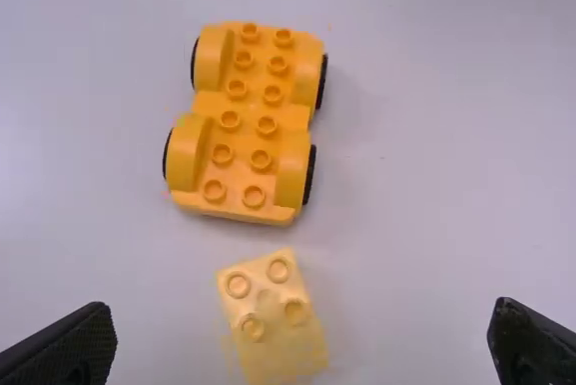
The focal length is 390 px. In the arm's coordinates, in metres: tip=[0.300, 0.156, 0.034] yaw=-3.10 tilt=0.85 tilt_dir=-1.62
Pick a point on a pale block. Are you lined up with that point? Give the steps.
Pale block: at (270, 321)
Spot straight below the gripper: (287, 330)
Gap right in the picture ≈ -0.006 m
Gap up in the picture ≈ 0.003 m
Picture right, in the arm's axes = (cos(yaw), sin(yaw)) = (cos(-3.10), sin(-3.10)) = (-0.999, -0.042)
Picture up, in the arm's axes = (-sin(yaw), cos(yaw)) = (0.042, -0.999)
Move = gap right · picture right + gap up · picture up = -0.006 · (-0.999, -0.042) + 0.003 · (0.042, -0.999) = (0.006, -0.003) m
New position = tip + move = (0.300, 0.156) + (0.006, -0.003) = (0.306, 0.153) m
Distance to move = √(0.006² + (-0.003)²) = 0.007 m
Lined up (within 0.02 m)? 0.007 < 0.02, so yes
